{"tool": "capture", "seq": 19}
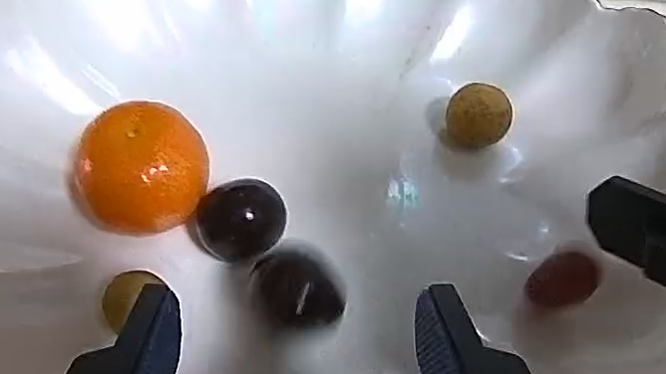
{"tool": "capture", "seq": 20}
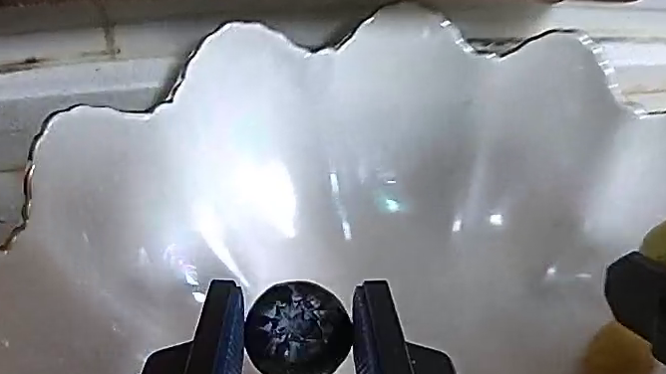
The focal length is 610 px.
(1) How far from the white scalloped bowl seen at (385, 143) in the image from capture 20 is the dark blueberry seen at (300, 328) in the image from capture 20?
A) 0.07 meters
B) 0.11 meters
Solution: B)
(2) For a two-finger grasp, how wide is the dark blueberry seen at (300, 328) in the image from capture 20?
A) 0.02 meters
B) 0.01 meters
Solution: A)
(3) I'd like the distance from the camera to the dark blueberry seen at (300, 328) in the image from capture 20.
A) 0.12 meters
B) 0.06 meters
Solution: A)
